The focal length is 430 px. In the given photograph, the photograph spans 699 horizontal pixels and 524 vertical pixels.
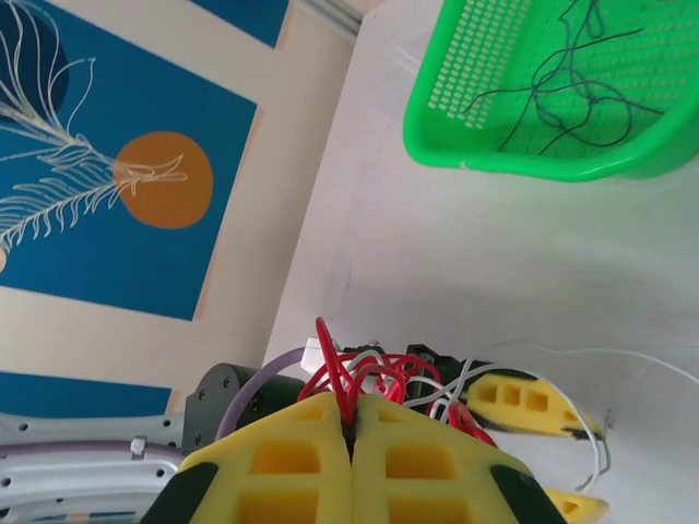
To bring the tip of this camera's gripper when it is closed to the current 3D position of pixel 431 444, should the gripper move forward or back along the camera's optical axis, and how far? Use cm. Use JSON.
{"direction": "back", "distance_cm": 2.3}

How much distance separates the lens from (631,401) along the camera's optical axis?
11.62 inches

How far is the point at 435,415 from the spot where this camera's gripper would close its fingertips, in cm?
15.0

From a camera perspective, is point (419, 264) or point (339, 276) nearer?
point (419, 264)

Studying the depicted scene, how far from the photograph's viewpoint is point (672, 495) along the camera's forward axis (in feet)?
0.87

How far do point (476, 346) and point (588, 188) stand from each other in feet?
0.56

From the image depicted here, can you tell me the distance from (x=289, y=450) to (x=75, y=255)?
2.327 feet

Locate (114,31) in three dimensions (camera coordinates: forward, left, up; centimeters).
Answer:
(64.8, 35.6, 35.3)

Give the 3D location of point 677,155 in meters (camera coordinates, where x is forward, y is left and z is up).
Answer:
(0.289, -0.225, 0.073)

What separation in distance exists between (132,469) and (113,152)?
53.0 centimetres

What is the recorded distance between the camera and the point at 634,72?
1.144 ft

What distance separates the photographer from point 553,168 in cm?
28.2

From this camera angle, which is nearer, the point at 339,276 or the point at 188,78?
the point at 339,276

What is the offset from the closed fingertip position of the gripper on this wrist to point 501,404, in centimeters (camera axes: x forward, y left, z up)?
(12.4, -7.7, -3.9)

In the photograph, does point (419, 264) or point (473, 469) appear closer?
point (473, 469)

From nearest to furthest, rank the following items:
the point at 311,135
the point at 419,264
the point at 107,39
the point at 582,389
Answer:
1. the point at 582,389
2. the point at 419,264
3. the point at 107,39
4. the point at 311,135

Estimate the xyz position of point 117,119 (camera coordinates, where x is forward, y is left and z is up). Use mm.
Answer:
(663, 358, 222)

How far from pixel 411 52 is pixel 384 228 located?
281mm

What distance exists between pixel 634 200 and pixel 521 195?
0.10 metres

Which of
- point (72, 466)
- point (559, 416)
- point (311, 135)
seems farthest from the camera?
point (311, 135)

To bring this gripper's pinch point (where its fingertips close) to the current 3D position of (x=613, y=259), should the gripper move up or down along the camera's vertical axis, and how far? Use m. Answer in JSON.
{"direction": "up", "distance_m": 0.036}

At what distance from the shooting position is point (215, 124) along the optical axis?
743 mm

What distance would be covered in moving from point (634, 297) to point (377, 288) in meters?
0.30

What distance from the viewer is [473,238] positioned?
45.1 centimetres

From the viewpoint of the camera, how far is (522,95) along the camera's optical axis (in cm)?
43.7

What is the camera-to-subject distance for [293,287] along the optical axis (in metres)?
0.76

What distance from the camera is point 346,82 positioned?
0.80m
